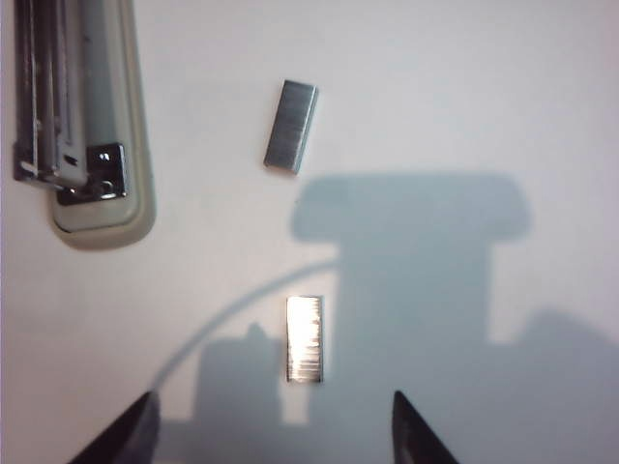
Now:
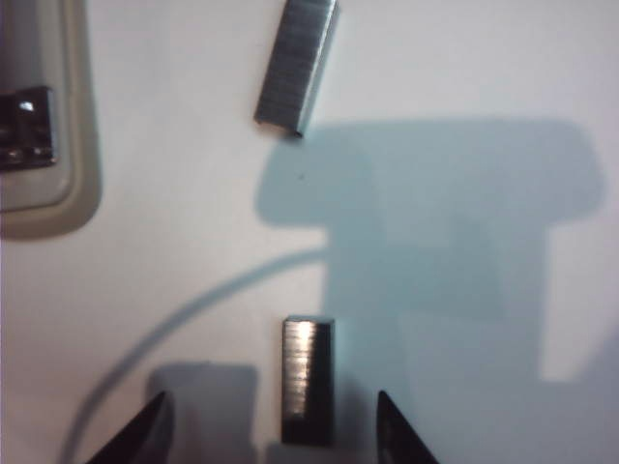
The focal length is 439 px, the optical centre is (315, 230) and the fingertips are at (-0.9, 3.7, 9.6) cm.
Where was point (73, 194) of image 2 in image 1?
[139, 217]
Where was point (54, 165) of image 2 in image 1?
[125, 197]
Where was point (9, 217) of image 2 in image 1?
[89, 234]
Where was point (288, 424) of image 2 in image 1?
[291, 369]
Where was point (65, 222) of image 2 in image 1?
[130, 237]
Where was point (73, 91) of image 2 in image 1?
[138, 146]
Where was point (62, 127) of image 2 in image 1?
[131, 171]
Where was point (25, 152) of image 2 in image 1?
[104, 188]
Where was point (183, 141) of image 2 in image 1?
[213, 179]
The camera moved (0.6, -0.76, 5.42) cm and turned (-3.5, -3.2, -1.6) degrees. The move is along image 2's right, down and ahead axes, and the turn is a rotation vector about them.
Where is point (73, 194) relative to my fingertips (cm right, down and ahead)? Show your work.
Match in image 1: (139, 217)
Lens distortion: small
Corrected for the turn = (139, 217) rotated by (3.5, 3.2, 1.6) degrees = (167, 186)
Disparity in x = 167 - 73 = 94 px
Pixels from centre = 167 - 315 = -148 px
Depth = (focal length * move right - pixels from centre * move ahead) / disparity = (439 * 0.6 - (-148) * 5.42) / 94 = (263.4 - (-802.16)) / 94 = 1065.56 / 94 = 11.3 cm
Right of the camera = (x - centre x) * depth / focal length = (73 - 315) * 11.3 / 439 = -6.2 cm
Down from the camera = (y - centre y) * depth / focal length = (194 - 230) * 11.3 / 439 = -0.9 cm
Offset = (right, down, depth) - fingertips = (-6.2, -0.9, 11.3) - (-0.9, 3.7, 9.6) = (-5.3, -4.6, 1.7) cm
Between the fingers? no
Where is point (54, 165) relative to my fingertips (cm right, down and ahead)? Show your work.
Match in image 1: (125, 197)
Lens distortion: small
Corrected for the turn = (125, 197) rotated by (3.5, 3.2, 1.6) degrees = (154, 166)
Disparity in x = 154 - 54 = 100 px
Pixels from centre = 154 - 315 = -161 px
Depth = (focal length * move right - pixels from centre * move ahead) / disparity = (439 * 0.6 - (-161) * 5.42) / 100 = (263.4 - (-872.62)) / 100 = 1136.02 / 100 = 11.4 cm
Right of the camera = (x - centre x) * depth / focal length = (54 - 315) * 11.4 / 439 = -6.8 cm
Down from the camera = (y - centre y) * depth / focal length = (165 - 230) * 11.4 / 439 = -1.7 cm
Offset = (right, down, depth) - fingertips = (-6.8, -1.7, 11.4) - (-0.9, 3.7, 9.6) = (-5.9, -5.4, 1.8) cm
Between the fingers? no
